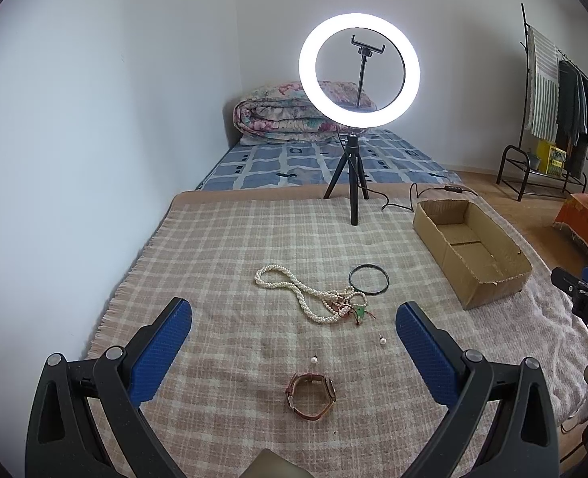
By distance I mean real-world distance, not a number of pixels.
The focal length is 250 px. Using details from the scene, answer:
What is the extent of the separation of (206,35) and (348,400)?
4.088ft

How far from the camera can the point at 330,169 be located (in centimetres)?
88.1

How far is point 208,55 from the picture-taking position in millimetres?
798

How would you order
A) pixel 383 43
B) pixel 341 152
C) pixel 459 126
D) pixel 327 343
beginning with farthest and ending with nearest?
pixel 459 126 → pixel 341 152 → pixel 383 43 → pixel 327 343

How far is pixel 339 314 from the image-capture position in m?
0.347

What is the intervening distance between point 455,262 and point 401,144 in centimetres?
110.8

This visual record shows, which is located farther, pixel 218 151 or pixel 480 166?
pixel 480 166

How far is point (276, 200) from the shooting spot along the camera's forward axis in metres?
0.642

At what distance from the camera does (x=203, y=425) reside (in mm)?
214

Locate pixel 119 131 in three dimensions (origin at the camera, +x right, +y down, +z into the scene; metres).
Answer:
(-0.365, -0.220, 0.383)

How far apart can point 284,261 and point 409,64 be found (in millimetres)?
480

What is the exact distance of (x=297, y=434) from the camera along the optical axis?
0.691ft

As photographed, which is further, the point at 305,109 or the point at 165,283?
the point at 305,109

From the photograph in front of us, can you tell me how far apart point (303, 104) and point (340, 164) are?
0.730 metres

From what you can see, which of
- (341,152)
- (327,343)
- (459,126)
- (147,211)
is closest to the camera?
(327,343)

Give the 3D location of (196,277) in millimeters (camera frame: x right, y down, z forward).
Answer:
(-175, 69, 417)

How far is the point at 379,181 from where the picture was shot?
781mm

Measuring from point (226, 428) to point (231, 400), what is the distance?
4.0 centimetres

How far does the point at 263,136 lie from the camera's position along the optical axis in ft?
3.877

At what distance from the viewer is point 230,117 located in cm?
123.1

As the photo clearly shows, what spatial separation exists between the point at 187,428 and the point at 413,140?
2.051m

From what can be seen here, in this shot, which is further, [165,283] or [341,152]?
[341,152]

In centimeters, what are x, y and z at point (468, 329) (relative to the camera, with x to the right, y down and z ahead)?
(26.9, 14.2, 29.2)
